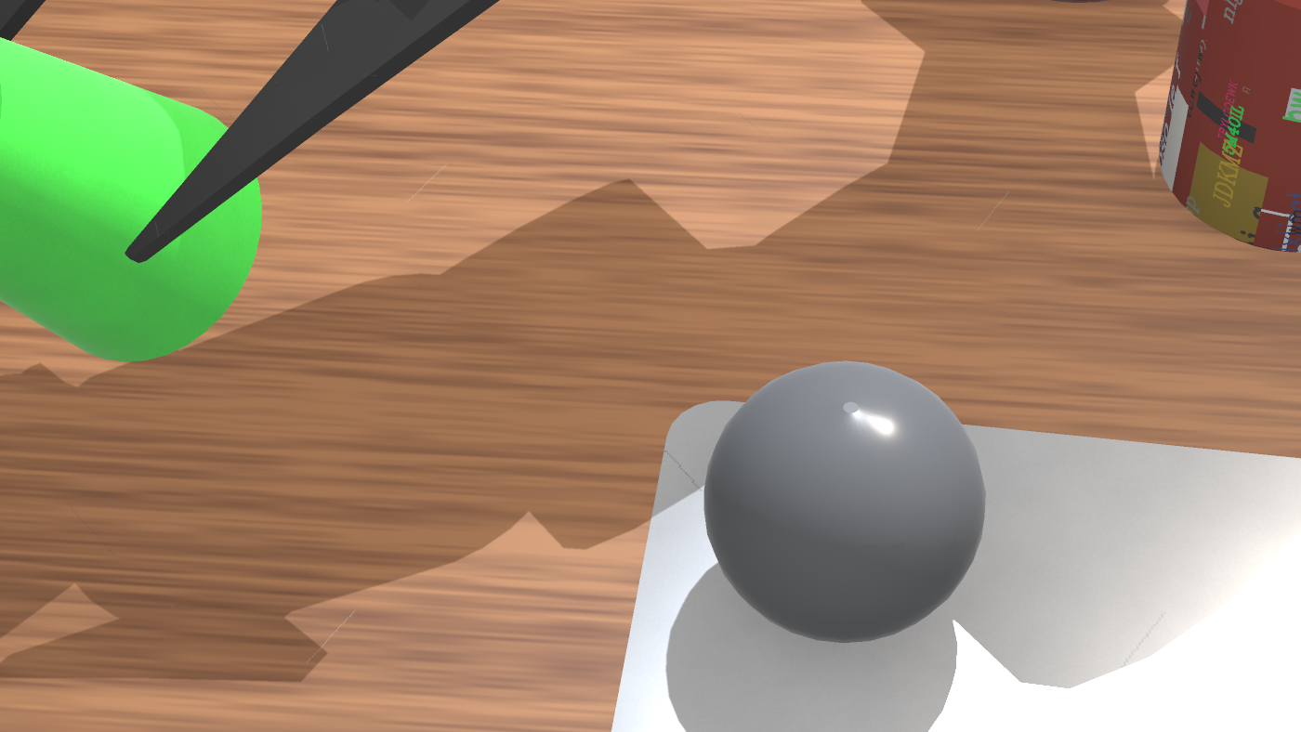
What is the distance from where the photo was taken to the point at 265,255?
2.299 feet

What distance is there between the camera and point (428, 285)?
2.271 feet

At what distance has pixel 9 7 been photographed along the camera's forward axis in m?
0.599

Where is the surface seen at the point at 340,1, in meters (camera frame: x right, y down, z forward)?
(-0.070, -0.082, 0.565)

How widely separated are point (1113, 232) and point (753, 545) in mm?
187

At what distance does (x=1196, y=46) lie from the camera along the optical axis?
0.669 m

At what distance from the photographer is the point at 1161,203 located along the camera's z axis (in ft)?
2.333

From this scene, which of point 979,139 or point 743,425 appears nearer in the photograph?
point 743,425

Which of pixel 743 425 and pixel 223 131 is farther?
pixel 223 131

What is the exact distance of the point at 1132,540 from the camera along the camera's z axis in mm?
628

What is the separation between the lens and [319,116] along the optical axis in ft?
1.845

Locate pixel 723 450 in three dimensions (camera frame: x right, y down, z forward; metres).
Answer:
(0.017, 0.020, 0.584)

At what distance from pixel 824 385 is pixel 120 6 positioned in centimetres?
30.9

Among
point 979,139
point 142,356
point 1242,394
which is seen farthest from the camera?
point 979,139

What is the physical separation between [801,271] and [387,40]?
0.176 meters

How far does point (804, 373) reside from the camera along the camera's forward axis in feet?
1.919

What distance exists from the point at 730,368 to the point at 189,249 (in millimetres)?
153
